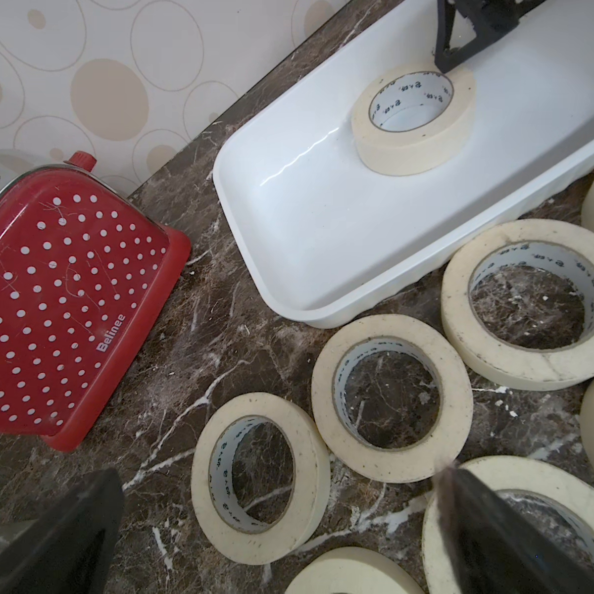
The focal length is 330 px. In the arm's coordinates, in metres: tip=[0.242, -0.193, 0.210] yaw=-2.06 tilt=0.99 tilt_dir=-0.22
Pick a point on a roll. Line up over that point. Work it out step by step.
Roll: at (251, 541)
Going straight down, the gripper lands at: (371, 478)
Error right in the image ~ -0.093 m
Error up in the image ~ -0.040 m
Image right, in the arm's axes = (cos(yaw), sin(yaw)) = (cos(-2.06), sin(-2.06)) = (-0.470, -0.883)
Image up, in the arm's axes = (-sin(yaw), cos(yaw)) = (0.883, -0.470)
Move = error right * image right + error up * image up = -0.093 * (-0.470, -0.883) + (-0.040) * (0.883, -0.470) = (0.008, 0.101) m
Target = tip + move = (0.242, -0.193) + (0.008, 0.101) = (0.250, -0.092) m
Length of the move = sqrt(0.008**2 + 0.101**2) = 0.101 m
Lined up before moving (within 0.02 m)? 0.101 >= 0.02, so no
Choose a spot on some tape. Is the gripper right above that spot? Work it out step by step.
Tape: at (552, 246)
Going straight down, the gripper lands at: (371, 478)
Error right in the image ~ 0.149 m
Error up in the image ~ 0.140 m
Image right, in the arm's axes = (cos(yaw), sin(yaw)) = (cos(-2.06), sin(-2.06)) = (-0.470, -0.883)
Image up, in the arm's axes = (-sin(yaw), cos(yaw)) = (0.883, -0.470)
Move = error right * image right + error up * image up = 0.149 * (-0.470, -0.883) + 0.140 * (0.883, -0.470) = (0.054, -0.197) m
Target = tip + move = (0.242, -0.193) + (0.054, -0.197) = (0.296, -0.390) m
Length of the move = sqrt(0.054**2 + (-0.197)**2) = 0.204 m
Lined up (within 0.02 m)? 0.204 >= 0.02, so no
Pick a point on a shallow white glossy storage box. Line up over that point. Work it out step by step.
Shallow white glossy storage box: at (340, 231)
Going straight down, the gripper lands at: (371, 478)
Error right in the image ~ -0.008 m
Error up in the image ~ 0.221 m
Image right, in the arm's axes = (cos(yaw), sin(yaw)) = (cos(-2.06), sin(-2.06)) = (-0.470, -0.883)
Image up, in the arm's axes = (-sin(yaw), cos(yaw)) = (0.883, -0.470)
Move = error right * image right + error up * image up = -0.008 * (-0.470, -0.883) + 0.221 * (0.883, -0.470) = (0.199, -0.097) m
Target = tip + move = (0.242, -0.193) + (0.199, -0.097) = (0.441, -0.290) m
Length of the move = sqrt(0.199**2 + (-0.097)**2) = 0.221 m
Lined up before moving (within 0.02 m)? 0.221 >= 0.02, so no
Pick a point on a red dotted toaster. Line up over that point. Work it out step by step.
Red dotted toaster: at (14, 347)
Going straight down, the gripper lands at: (371, 478)
Error right in the image ~ -0.290 m
Error up in the image ~ 0.100 m
Image right, in the arm's axes = (cos(yaw), sin(yaw)) = (cos(-2.06), sin(-2.06)) = (-0.470, -0.883)
Image up, in the arm's axes = (-sin(yaw), cos(yaw)) = (0.883, -0.470)
Move = error right * image right + error up * image up = -0.290 * (-0.470, -0.883) + 0.100 * (0.883, -0.470) = (0.225, 0.209) m
Target = tip + move = (0.242, -0.193) + (0.225, 0.209) = (0.467, 0.016) m
Length of the move = sqrt(0.225**2 + 0.209**2) = 0.307 m
Lined up before moving (within 0.02 m)? 0.307 >= 0.02, so no
